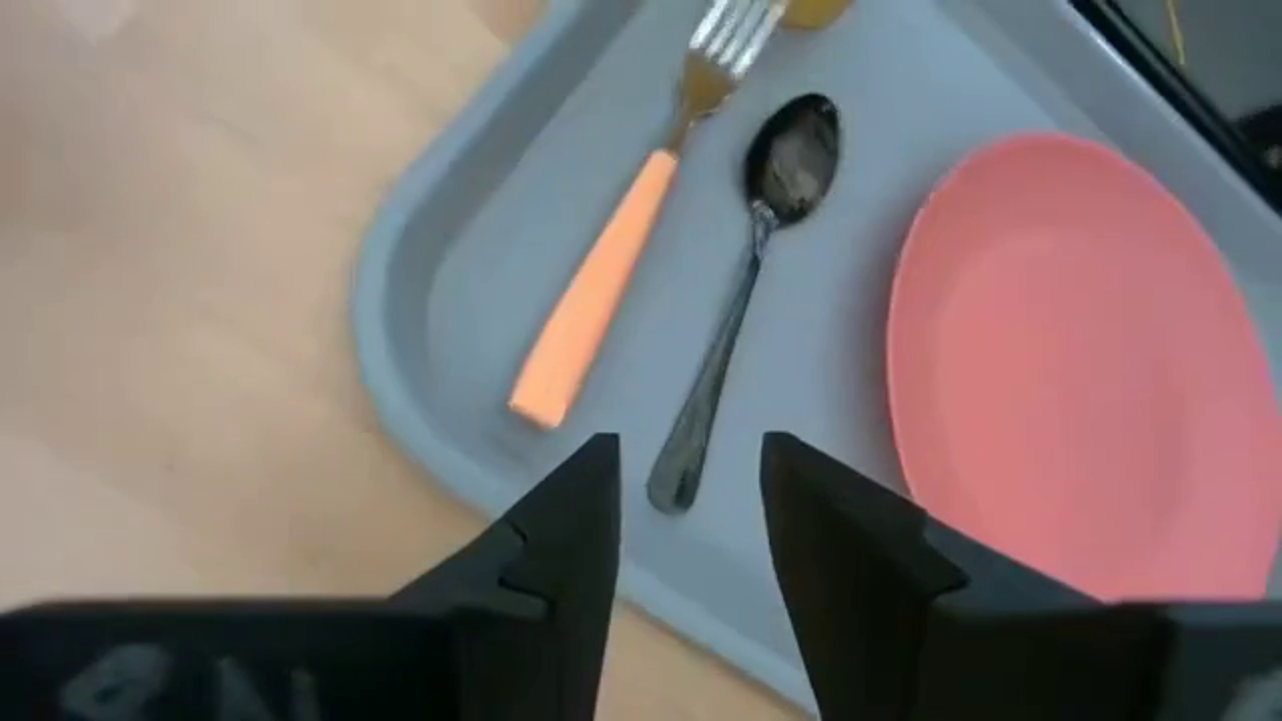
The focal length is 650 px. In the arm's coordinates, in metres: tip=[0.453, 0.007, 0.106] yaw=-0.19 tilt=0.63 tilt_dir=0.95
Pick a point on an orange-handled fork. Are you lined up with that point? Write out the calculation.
Orange-handled fork: at (609, 261)
Going straight down, the gripper lands at: (570, 484)
Error right in the picture ≈ 0.010 m
Error up in the picture ≈ 0.076 m
Picture right, in the arm's axes = (cos(yaw), sin(yaw)) = (cos(-0.19), sin(-0.19)) = (0.982, -0.189)
Picture up, in the arm's axes = (-sin(yaw), cos(yaw)) = (0.189, 0.982)
Move = error right × picture right + error up × picture up = 0.010 × (0.982, -0.189) + 0.076 × (0.189, 0.982) = (0.024, 0.073) m
New position = tip + move = (0.453, 0.007) + (0.024, 0.073) = (0.477, 0.080) m
Length of the move = √(0.024² + 0.073²) = 0.077 m
Lined up (within 0.02 m)? 0.077 ≥ 0.02, so no
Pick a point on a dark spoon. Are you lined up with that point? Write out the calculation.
Dark spoon: at (752, 281)
Going straight down, the gripper lands at: (570, 484)
Error right in the picture ≈ 0.068 m
Error up in the picture ≈ 0.078 m
Picture right, in the arm's axes = (cos(yaw), sin(yaw)) = (cos(-0.19), sin(-0.19)) = (0.982, -0.189)
Picture up, in the arm's axes = (-sin(yaw), cos(yaw)) = (0.189, 0.982)
Move = error right × picture right + error up × picture up = 0.068 × (0.982, -0.189) + 0.078 × (0.189, 0.982) = (0.082, 0.064) m
New position = tip + move = (0.453, 0.007) + (0.082, 0.064) = (0.535, 0.071) m
Length of the move = √(0.082² + 0.064²) = 0.104 m
Lined up (within 0.02 m)? 0.104 ≥ 0.02, so no
